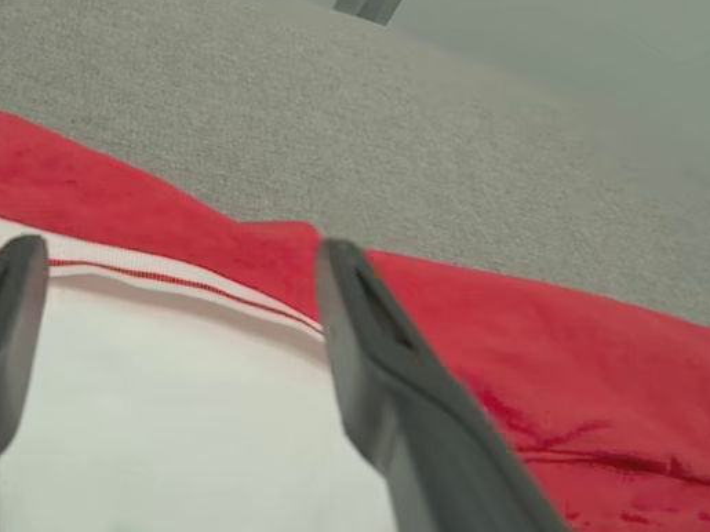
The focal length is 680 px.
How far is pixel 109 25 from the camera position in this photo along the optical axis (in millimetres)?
295

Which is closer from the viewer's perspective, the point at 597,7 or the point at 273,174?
the point at 273,174

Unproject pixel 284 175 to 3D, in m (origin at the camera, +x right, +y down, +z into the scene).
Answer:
(-0.029, -0.038, 0.284)

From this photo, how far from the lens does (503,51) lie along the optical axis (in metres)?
0.87

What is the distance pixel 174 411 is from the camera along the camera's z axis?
18.1cm

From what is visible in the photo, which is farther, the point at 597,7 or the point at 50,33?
the point at 597,7

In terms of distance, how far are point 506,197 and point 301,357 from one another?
0.18m

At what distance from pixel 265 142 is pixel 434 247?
0.08 m

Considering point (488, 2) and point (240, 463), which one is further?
point (488, 2)

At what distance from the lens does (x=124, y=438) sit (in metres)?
0.17

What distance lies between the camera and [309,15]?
0.42m

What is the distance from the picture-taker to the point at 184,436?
178mm

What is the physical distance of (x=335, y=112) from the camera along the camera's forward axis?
1.113 ft

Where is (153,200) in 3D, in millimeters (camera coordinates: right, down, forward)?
(-63, -21, 208)

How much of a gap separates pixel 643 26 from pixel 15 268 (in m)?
0.92

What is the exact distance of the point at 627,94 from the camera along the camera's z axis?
948 mm

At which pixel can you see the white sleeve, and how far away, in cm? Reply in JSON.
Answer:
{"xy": [179, 466], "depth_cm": 17.3}

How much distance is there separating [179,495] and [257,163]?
150mm
